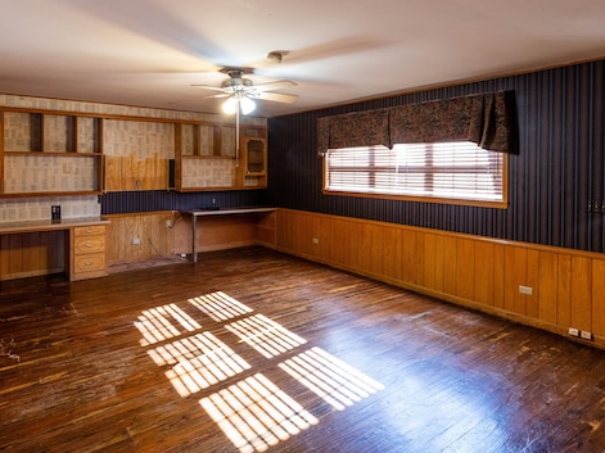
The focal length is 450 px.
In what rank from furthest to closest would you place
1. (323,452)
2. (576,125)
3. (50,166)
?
(50,166) > (576,125) > (323,452)

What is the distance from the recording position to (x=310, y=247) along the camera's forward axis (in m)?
7.22

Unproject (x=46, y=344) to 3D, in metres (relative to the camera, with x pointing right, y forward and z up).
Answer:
(-2.14, 3.61, -0.99)

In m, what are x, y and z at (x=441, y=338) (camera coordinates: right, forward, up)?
(1.22, 3.99, -0.99)

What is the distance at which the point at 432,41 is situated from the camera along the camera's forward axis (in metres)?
3.41

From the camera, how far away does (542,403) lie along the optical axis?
9.52ft

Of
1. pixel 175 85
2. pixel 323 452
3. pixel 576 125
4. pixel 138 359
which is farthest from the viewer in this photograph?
pixel 175 85

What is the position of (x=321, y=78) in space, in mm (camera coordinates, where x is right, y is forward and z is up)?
(192, 4678, 1524)

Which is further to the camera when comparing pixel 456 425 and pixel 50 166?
pixel 50 166

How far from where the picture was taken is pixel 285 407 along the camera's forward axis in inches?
110

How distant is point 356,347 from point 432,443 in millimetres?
1328

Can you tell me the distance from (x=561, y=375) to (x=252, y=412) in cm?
228

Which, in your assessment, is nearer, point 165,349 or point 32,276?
point 165,349

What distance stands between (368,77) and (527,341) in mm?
2920

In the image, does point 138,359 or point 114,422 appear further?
point 138,359

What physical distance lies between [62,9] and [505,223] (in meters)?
4.21

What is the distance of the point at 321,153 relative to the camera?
6.84 meters

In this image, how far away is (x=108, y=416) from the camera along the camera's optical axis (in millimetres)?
2601

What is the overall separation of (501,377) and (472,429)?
2.65 feet

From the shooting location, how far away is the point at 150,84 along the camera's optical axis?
4.87 metres

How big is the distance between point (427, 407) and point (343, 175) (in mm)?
4283

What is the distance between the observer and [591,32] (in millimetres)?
3203

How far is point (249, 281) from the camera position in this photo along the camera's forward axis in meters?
5.80
